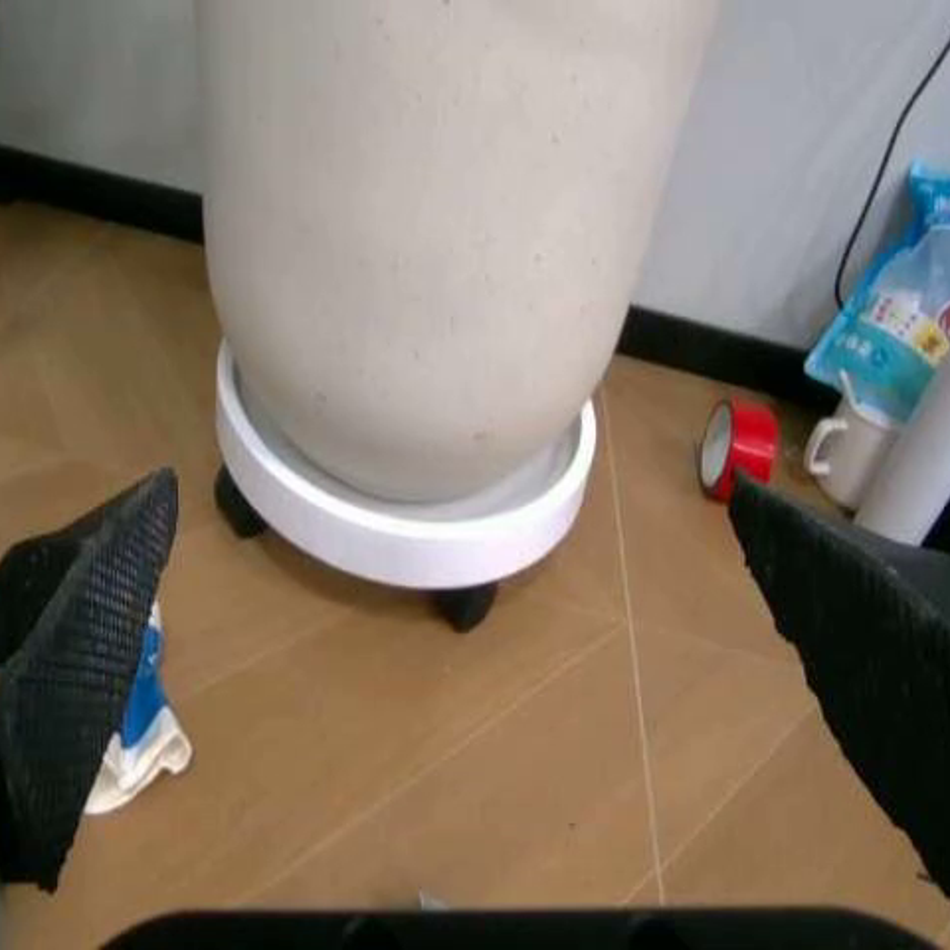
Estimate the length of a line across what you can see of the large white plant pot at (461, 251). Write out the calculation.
Real span ≈ 34.6 cm
Edge pixels: (206, 251), (644, 251)
Span in pixels = 644 - 206 = 438 px
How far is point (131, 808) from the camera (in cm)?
47.3
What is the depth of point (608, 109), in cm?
39.1
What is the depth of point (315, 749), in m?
0.522
